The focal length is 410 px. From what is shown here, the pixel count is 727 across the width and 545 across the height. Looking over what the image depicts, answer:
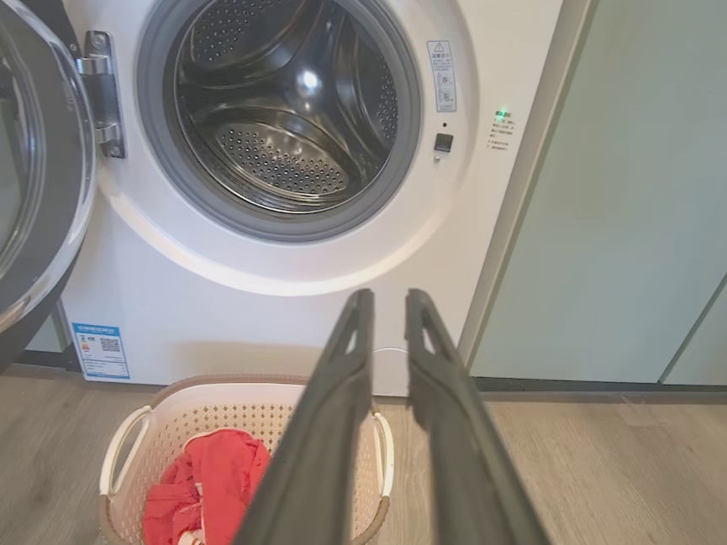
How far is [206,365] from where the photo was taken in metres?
0.69

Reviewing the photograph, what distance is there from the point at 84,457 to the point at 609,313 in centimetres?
84.5

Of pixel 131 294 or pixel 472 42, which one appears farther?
pixel 131 294

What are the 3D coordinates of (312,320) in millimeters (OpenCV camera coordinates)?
(-77, 73, 651)

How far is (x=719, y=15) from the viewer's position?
0.44 m

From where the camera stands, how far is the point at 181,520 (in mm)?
486

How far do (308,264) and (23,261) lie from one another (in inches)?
12.71

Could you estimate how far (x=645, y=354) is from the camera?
73.8cm

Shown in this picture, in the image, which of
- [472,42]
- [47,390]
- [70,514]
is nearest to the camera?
[472,42]

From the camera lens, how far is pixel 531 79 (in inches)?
18.26

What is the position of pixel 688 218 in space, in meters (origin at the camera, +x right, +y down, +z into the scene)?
(0.499, -0.082, 0.584)

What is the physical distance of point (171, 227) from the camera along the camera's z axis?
0.58m

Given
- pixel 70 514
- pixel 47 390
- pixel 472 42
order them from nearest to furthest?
pixel 472 42, pixel 70 514, pixel 47 390

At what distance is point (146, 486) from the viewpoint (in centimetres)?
52.2

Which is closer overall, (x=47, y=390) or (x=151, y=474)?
(x=151, y=474)

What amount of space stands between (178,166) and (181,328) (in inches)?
9.84

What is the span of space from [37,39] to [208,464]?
46.2cm

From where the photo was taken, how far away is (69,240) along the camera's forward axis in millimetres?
366

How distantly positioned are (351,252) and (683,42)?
0.51 metres

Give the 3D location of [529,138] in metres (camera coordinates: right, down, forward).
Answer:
(0.214, -0.175, 0.513)

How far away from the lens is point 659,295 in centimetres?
66.2

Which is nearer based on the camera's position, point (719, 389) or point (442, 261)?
point (442, 261)

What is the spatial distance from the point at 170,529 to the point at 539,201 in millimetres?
606
